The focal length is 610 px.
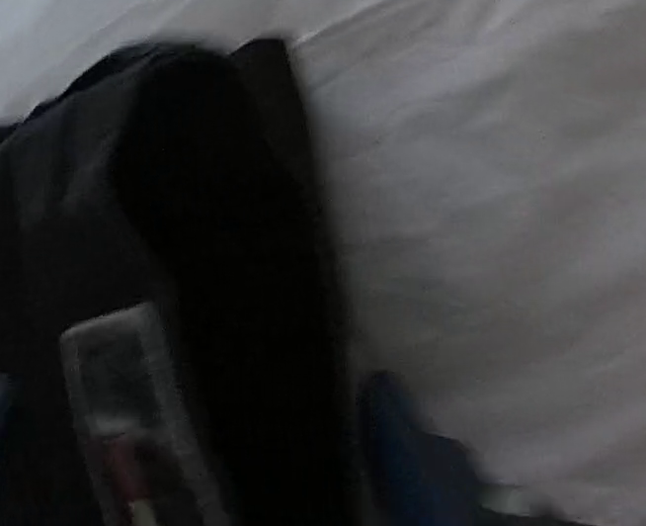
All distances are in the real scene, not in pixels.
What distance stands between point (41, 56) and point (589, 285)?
0.210 metres

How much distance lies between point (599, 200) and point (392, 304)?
1.90 inches

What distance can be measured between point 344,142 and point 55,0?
0.517 ft

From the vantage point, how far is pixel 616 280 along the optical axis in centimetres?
10.9

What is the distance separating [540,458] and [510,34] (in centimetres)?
8.9

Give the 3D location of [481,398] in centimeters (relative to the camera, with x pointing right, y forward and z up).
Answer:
(3.2, 11.6, -2.6)

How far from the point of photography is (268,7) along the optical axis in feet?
0.529

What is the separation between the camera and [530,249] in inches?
4.69

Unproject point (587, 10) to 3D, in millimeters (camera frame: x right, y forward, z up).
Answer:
(61, 119, 53)

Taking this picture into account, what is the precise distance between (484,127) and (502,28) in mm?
25

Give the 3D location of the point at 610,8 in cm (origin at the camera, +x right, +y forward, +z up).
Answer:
(6.6, 11.5, 5.2)

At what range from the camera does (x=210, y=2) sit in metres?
0.172

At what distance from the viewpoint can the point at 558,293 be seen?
114 millimetres

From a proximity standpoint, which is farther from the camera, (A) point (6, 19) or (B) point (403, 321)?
(A) point (6, 19)

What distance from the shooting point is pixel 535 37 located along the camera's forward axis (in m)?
0.125

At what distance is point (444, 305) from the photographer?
124 mm

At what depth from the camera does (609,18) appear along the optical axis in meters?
0.116

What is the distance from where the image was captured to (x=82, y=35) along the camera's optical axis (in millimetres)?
203
